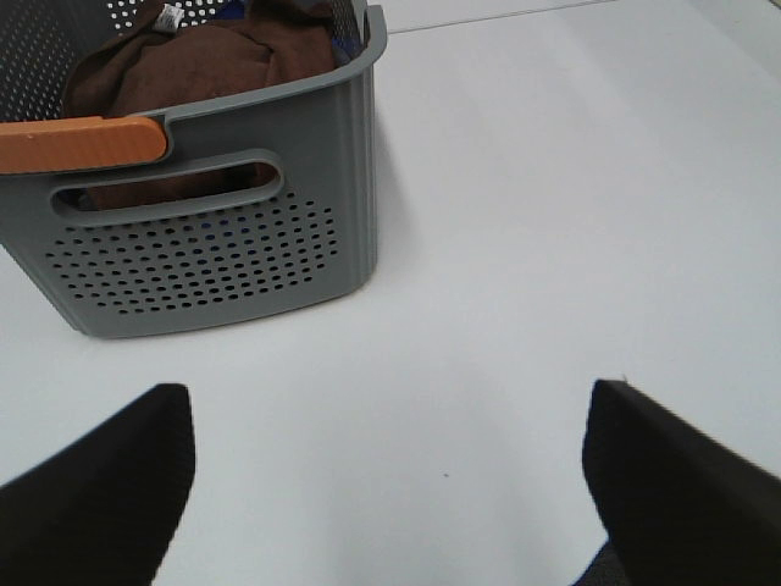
how far forward must the claw go to be level with the dark reddish-brown towel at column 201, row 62
34.3 cm
How far from the tips of my gripper is the grey perforated basket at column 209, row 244?
26.8 cm
What is the lateral distance, with direction, from the gripper tips to the dark reddish-brown towel?
left by 12.4 cm
My fingers vs the orange strip: how far apart, left to right?
left by 13.9 cm
